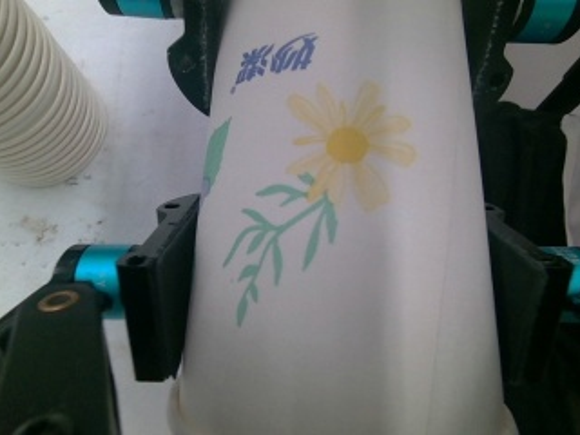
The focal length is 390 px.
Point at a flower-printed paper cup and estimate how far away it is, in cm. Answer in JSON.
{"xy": [339, 225], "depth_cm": 6.6}
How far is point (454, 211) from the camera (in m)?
0.070
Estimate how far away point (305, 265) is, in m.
0.066
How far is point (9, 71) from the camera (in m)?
0.150
